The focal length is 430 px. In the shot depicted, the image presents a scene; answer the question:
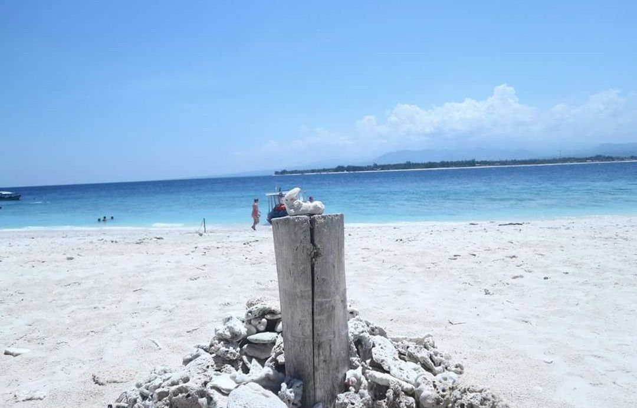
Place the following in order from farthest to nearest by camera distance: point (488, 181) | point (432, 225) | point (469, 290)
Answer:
point (488, 181) > point (432, 225) > point (469, 290)

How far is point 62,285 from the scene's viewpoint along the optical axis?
8.49m

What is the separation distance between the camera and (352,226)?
21.5 meters

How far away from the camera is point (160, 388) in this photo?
362 cm

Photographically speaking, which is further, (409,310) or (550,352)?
(409,310)

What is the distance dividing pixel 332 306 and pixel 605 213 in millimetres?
22592

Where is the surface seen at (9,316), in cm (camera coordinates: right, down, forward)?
(-485, 176, 682)

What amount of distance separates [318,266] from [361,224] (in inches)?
775

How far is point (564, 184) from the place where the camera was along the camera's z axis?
153 ft

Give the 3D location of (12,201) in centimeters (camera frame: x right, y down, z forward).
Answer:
(-4459, -30, 6328)

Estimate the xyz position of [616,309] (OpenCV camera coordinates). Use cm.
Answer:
(421, 149, 612)

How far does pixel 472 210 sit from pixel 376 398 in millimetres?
25332

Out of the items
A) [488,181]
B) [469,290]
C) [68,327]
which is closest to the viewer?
[68,327]

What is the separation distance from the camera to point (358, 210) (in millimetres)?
31766

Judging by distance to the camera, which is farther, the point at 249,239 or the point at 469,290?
the point at 249,239

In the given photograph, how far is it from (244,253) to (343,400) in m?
8.20

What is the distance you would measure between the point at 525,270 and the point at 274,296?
4.95 m

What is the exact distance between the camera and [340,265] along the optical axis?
11.6 feet

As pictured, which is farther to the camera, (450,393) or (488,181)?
(488,181)

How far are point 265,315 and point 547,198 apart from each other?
32.2m

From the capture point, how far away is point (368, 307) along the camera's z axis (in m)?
6.74

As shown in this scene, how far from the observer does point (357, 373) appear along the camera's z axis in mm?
3680

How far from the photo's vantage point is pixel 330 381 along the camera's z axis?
140 inches
